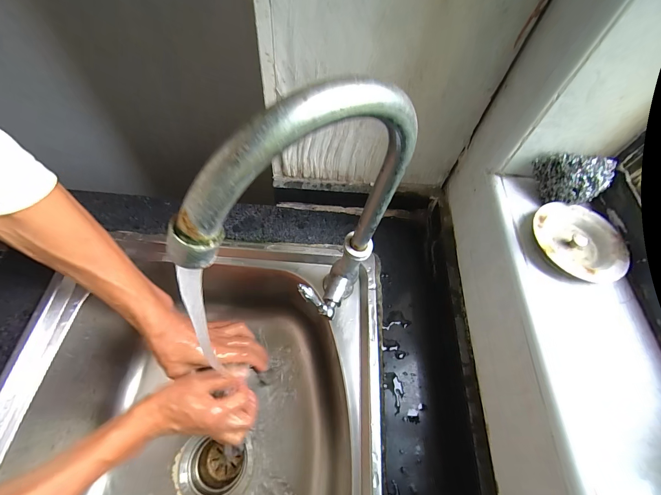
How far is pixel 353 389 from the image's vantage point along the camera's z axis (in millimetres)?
373

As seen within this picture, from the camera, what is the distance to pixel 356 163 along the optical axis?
42.7 centimetres

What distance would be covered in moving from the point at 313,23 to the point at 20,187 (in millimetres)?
298

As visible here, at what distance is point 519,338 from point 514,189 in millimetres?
154

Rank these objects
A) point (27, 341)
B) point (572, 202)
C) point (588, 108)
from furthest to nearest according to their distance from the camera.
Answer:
1. point (27, 341)
2. point (572, 202)
3. point (588, 108)

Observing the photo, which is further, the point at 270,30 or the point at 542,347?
the point at 270,30

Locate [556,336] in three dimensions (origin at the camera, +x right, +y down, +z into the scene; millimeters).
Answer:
(185, 73, 254)

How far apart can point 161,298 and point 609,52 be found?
0.510 meters

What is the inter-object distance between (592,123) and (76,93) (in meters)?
0.819

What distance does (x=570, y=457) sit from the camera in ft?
0.695

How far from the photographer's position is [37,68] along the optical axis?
22.04 inches

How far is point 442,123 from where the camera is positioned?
1.183 ft

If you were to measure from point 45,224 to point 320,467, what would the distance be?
474 mm

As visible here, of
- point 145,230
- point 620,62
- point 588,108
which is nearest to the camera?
point 620,62

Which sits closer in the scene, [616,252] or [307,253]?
[616,252]

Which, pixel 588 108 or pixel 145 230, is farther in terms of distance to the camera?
pixel 145 230

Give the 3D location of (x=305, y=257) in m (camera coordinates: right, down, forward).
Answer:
(-0.036, 0.014, 0.442)

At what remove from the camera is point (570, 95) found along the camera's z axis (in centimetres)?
25.5

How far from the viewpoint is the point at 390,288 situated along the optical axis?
0.429 metres

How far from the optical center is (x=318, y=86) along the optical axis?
128mm

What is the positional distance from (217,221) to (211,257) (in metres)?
0.024

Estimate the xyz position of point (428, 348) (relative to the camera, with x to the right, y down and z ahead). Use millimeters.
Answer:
(122, 127, 388)

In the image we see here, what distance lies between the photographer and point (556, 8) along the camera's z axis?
0.844 feet
